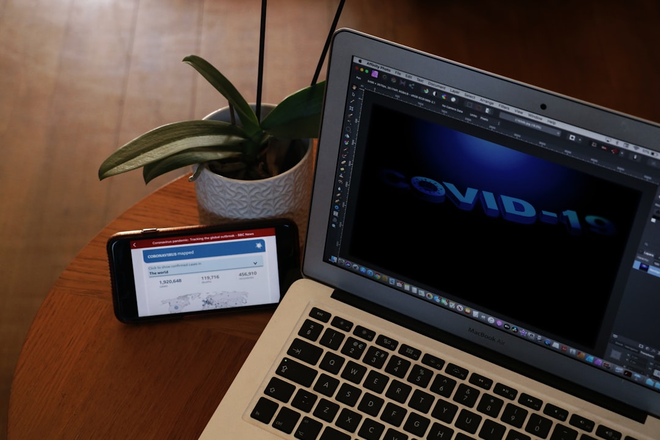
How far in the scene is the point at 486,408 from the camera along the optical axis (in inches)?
28.9

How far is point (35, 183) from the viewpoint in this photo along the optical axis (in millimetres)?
1834

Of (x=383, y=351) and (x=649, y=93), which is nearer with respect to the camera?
(x=383, y=351)

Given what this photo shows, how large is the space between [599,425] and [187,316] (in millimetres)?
495

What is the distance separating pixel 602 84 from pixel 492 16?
1.37ft

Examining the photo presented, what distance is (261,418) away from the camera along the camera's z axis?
727 millimetres

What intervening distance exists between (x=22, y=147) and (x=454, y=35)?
1.32 meters

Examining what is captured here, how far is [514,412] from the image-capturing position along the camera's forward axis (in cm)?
73

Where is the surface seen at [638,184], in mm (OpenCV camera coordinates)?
(284, -32, 644)

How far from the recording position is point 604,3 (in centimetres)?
235

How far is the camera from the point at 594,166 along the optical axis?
2.14 ft

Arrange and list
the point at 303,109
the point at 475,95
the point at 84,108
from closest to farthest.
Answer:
the point at 475,95
the point at 303,109
the point at 84,108

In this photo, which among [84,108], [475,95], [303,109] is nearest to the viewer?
[475,95]

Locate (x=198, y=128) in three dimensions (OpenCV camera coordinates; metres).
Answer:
(-0.16, -0.11, 0.85)

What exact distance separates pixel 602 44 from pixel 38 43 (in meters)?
1.75

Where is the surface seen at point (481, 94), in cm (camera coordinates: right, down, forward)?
(14, -12, 67)

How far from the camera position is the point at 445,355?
2.53 ft

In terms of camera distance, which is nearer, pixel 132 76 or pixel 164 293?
pixel 164 293

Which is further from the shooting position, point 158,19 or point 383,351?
point 158,19

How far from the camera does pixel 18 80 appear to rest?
204 centimetres

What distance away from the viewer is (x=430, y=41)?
218cm

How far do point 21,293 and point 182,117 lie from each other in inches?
25.6

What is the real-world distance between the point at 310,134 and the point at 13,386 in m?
0.46
